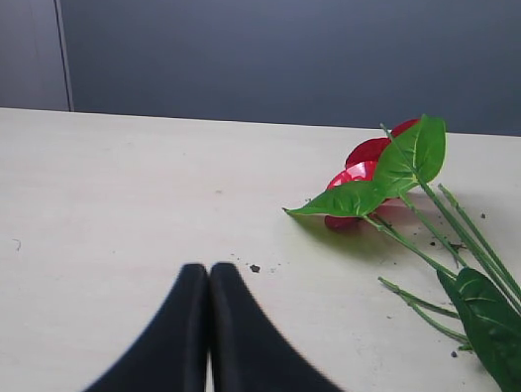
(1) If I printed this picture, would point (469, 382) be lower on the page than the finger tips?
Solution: yes
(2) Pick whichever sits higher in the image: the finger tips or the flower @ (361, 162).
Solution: the flower @ (361, 162)
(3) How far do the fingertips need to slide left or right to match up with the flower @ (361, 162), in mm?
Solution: right 157 mm
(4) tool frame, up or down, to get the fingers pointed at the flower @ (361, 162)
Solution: down
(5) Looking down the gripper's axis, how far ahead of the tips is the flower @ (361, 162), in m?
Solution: 0.361 m
